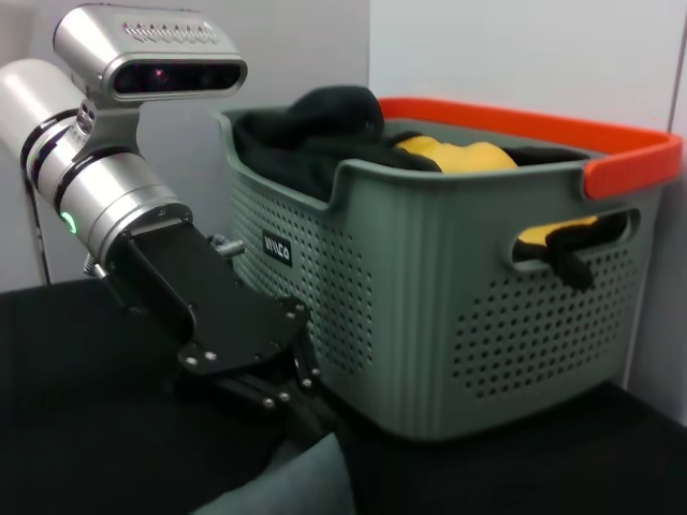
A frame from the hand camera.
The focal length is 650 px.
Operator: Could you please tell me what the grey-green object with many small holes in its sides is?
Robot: It is a plastic laundry-style basket.
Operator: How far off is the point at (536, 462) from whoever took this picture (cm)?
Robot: Close to 43.3cm.
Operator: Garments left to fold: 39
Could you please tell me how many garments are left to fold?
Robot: There are 39 garments left to fold.
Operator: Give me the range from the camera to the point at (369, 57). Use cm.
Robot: It's 81.5cm away.
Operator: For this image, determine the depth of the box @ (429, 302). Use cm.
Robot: The camera is 39.5cm from the box @ (429, 302).
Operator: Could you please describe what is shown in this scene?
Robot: A silver and black robot arm with a camera mounted on it reaches down towards a piece of grey-blue fabric on a black surface. Beside it is a grey-green plastic basket with an orange handle, holding black and yellow fabric items. Pale panels stand behind them.
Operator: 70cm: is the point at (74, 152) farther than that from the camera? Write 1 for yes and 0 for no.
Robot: 0
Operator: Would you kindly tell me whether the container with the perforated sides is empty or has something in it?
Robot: It has fabric items in it.
